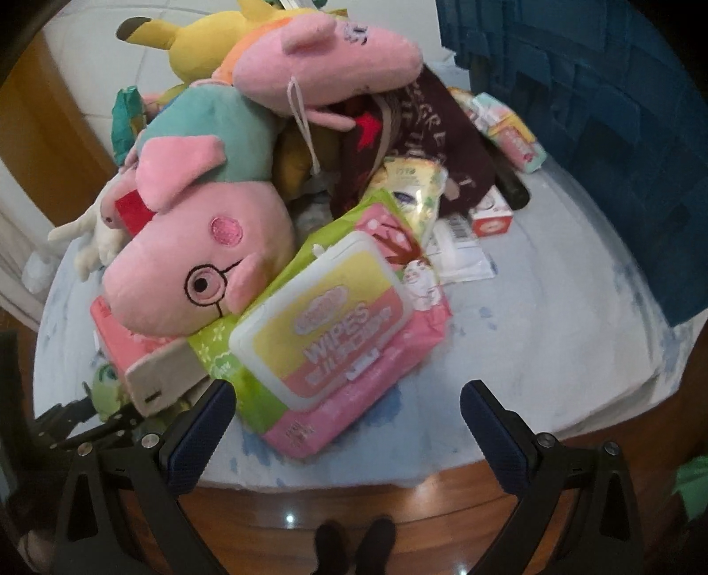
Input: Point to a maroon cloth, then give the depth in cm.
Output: (424,132), 19.0 centimeters
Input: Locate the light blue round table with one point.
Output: (552,319)
